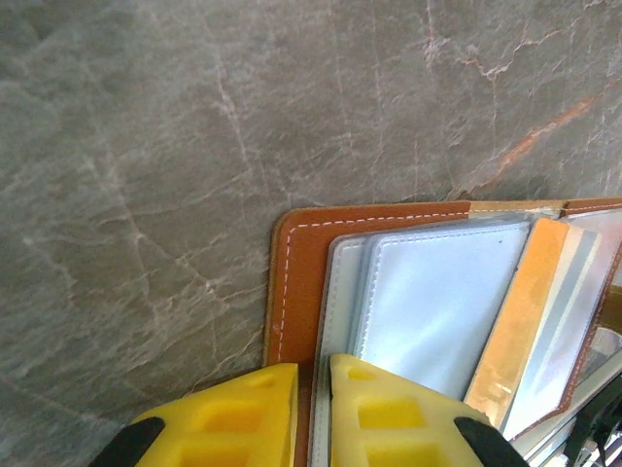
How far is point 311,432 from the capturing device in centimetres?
10.0

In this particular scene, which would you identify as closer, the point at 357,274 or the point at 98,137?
the point at 98,137

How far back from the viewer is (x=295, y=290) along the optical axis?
8.3cm

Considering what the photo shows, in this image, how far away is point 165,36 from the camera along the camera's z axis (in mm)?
56

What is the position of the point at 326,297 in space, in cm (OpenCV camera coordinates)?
(0.4, 1.4, 8.7)

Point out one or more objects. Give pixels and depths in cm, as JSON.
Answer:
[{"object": "brown leather card holder", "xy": [292, 282], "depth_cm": 8.2}]

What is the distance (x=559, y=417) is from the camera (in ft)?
0.96

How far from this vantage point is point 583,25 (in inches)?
4.61

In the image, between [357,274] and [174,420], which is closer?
[174,420]

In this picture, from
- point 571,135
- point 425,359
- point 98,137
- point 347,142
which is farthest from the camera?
point 571,135

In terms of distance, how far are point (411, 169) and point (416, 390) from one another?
0.05 m

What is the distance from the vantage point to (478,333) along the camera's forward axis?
0.12m

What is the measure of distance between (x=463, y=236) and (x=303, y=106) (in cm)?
5.5

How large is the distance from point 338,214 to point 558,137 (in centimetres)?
10.0

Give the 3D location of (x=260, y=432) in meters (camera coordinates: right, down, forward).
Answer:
(-0.007, 0.033, 0.063)

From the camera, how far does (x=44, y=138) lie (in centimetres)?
5.2

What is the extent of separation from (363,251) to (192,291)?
0.04 m

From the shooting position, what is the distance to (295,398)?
86 millimetres
